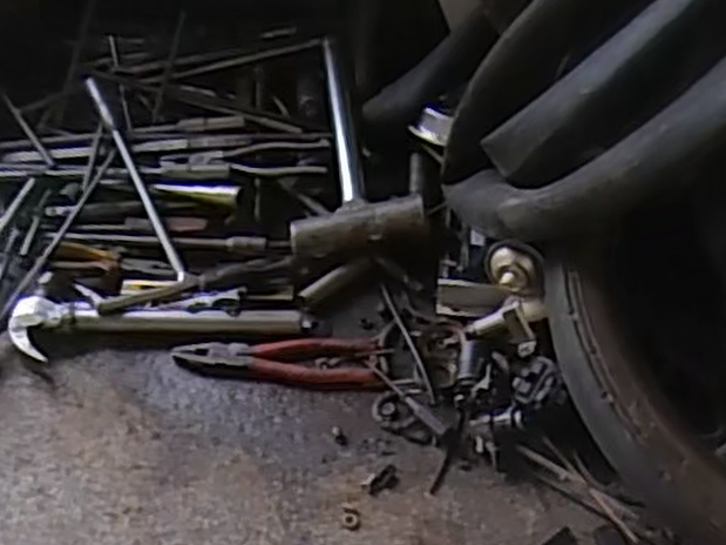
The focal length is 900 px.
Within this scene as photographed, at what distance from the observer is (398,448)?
0.823 metres

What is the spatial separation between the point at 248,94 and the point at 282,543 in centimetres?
60.6

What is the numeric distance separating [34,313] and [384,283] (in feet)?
1.175

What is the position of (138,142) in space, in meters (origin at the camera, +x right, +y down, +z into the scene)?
(-0.267, -0.155, 1.070)

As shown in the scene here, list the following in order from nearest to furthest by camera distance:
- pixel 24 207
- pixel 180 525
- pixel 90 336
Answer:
pixel 180 525
pixel 90 336
pixel 24 207

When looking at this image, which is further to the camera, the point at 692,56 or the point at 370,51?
the point at 370,51

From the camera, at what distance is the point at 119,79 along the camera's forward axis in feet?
3.714

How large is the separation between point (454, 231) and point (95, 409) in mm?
415

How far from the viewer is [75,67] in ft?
3.799

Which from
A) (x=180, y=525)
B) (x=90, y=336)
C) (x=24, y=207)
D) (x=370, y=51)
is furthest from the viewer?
(x=370, y=51)

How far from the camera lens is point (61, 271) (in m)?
0.956

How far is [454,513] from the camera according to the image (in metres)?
0.775

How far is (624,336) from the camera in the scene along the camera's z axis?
0.738 m

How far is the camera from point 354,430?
0.835 meters

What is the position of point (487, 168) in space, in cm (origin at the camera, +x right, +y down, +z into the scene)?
(12.4, -10.3, 89.6)

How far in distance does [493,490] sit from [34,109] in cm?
74.5

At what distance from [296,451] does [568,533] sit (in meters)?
0.247

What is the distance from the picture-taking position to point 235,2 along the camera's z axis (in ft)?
3.987

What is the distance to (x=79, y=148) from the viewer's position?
1082 millimetres

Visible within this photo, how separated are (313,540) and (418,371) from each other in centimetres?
20.0

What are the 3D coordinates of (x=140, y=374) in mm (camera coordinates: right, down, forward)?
(-218, 99, 880)
